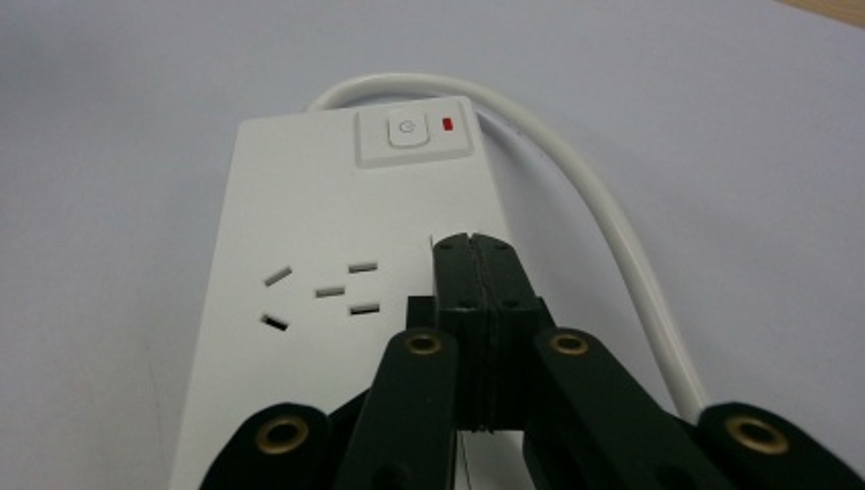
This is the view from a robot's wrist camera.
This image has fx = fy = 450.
Camera distance of the switch seen at <406, 119>? A rough figure will do. Reply in plain English.
Answer: Somewhere near 15 centimeters.
Check whether the width of the switch seen at <406, 119> is under 3 centimeters. (yes/no)
Answer: yes
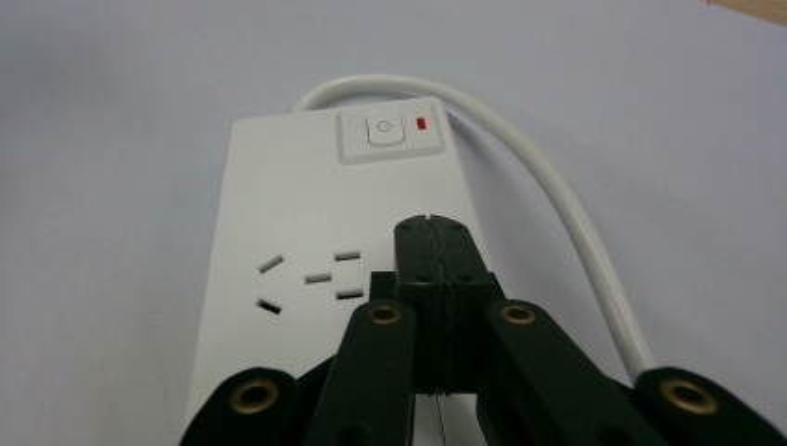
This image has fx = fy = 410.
Camera distance of the switch seen at <383, 119>? A rough figure will do. Reply in plain English.
Answer: Somewhere near 15 centimeters.
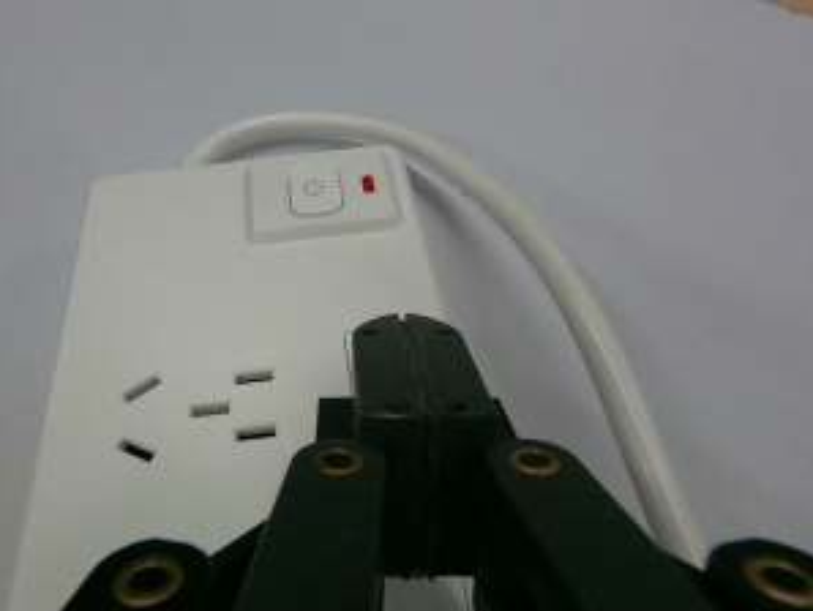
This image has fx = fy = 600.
Camera distance of the switch seen at <315, 178>? A rough figure will do. Reply in plain English.
Answer: Somewhere near 15 centimeters.
